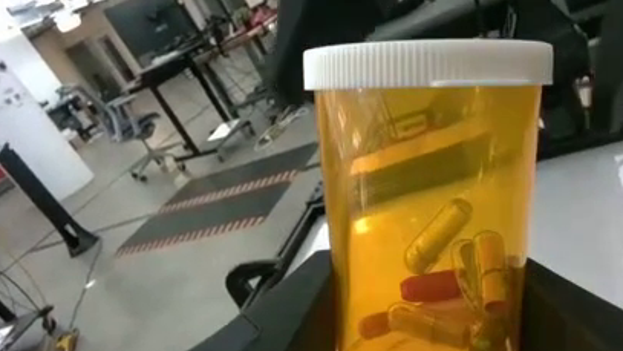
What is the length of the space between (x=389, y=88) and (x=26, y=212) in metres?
5.515

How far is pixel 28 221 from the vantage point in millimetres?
4821

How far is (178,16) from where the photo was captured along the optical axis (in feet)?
14.229

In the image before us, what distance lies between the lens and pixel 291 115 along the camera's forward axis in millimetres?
4578

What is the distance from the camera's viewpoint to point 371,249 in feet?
0.280

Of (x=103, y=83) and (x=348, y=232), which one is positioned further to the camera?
(x=103, y=83)

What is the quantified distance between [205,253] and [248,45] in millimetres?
2515

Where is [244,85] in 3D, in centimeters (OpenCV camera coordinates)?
(-62.9, -86.7, 493.8)

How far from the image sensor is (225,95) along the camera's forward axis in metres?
4.746

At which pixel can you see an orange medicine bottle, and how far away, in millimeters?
[427,229], 81 millimeters

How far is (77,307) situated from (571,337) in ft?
11.601

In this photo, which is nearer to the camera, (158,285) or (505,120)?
(505,120)

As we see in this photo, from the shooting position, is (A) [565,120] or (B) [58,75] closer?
(A) [565,120]

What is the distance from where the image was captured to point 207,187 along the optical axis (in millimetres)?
4002

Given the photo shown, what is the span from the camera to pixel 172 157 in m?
5.014

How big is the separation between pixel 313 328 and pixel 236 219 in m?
3.144

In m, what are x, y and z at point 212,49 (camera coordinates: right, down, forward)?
(-0.852, -1.098, 4.533)

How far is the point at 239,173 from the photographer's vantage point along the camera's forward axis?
154.85 inches

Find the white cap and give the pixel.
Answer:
(427, 65)
